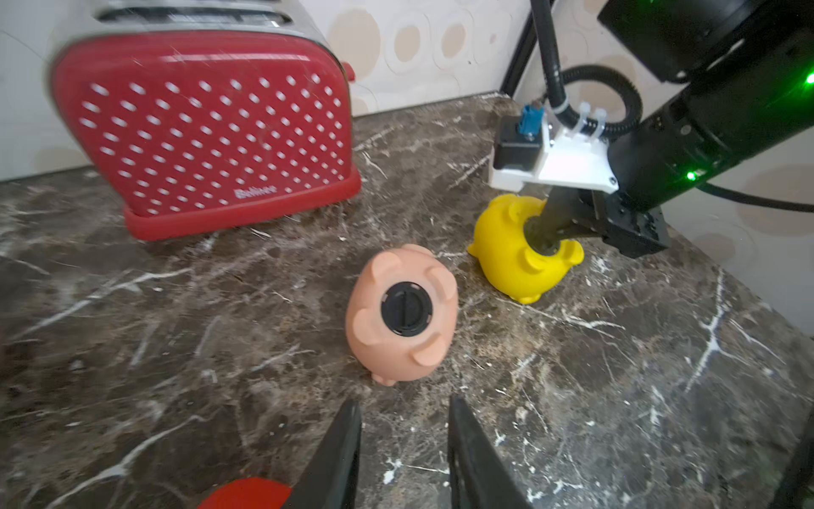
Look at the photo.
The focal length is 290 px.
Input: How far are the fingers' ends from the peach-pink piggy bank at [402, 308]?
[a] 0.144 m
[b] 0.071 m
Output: [a] 0.144 m
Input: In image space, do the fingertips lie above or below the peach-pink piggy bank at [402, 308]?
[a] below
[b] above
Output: [a] below
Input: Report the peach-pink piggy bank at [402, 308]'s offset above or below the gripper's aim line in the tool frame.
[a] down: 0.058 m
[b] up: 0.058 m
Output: [a] down: 0.058 m
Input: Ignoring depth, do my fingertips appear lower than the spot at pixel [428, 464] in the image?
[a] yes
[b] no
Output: [b] no
